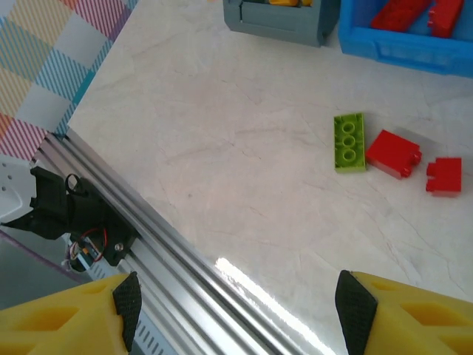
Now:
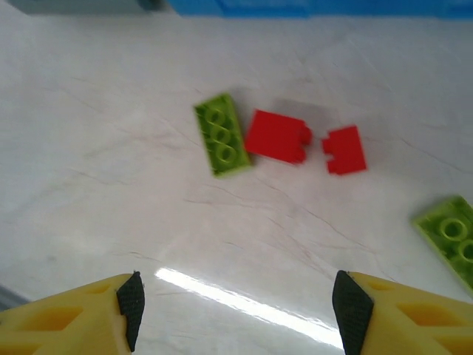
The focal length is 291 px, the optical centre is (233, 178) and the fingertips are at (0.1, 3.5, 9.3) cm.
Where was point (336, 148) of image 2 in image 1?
[439, 172]
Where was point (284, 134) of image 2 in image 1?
[400, 151]
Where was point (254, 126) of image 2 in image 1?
[378, 140]
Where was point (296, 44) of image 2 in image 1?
[428, 92]
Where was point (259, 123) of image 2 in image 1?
[383, 139]
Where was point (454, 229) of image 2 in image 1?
out of view
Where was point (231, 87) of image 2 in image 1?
[365, 111]
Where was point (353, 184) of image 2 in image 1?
[443, 204]
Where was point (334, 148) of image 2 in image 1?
[438, 171]
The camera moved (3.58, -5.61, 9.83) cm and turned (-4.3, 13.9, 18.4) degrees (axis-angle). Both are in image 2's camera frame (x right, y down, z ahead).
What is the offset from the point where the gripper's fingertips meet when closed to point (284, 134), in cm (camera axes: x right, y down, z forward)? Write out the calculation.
Same point in image 1: (400, 151)
Lens distortion: small
Corrected for the turn = (400, 151) rotated by (4.3, -13.9, -18.4) degrees = (301, 96)
Disparity in y = 96 - 134 = -38 px
Pixels from centre = 96 - 178 = -82 px
Depth = (focal length * move down - pixels from centre * move ahead) / disparity = (291 * (-5.61) - (-82) * 9.83) / (-38) = (-1632.51 - (-806.06)) / (-38) = -826.45 / (-38) = 21.7 cm
Right of the camera = (x - centre x) * depth / focal length = (284 - 233) * 21.7 / 291 = 3.8 cm
Down from the camera = (y - centre y) * depth / focal length = (134 - 178) * 21.7 / 291 = -3.3 cm
From the fingertips = (right, down, depth) - fingertips = (3.8, -3.3, 21.7) - (0.1, 3.5, 9.3) = (3.7, -6.8, 12.4) cm
Between the fingers? no
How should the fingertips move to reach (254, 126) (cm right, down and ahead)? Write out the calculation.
Same point in image 1: (378, 140)
Lens distortion: small
Corrected for the turn = (378, 140) rotated by (4.3, -13.9, -18.4) degrees = (280, 91)
Disparity in y = 91 - 126 = -35 px
Pixels from centre = 91 - 178 = -87 px
Depth = (focal length * move down - pixels from centre * move ahead) / disparity = (291 * (-5.61) - (-87) * 9.83) / (-35) = (-1632.51 - (-855.21)) / (-35) = -777.3 / (-35) = 22.2 cm
Right of the camera = (x - centre x) * depth / focal length = (254 - 233) * 22.2 / 291 = 1.6 cm
Down from the camera = (y - centre y) * depth / focal length = (126 - 178) * 22.2 / 291 = -4.0 cm
From the fingertips = (right, down, depth) - fingertips = (1.6, -4.0, 22.2) - (0.1, 3.5, 9.3) = (1.5, -7.5, 12.9) cm
Between the fingers? no
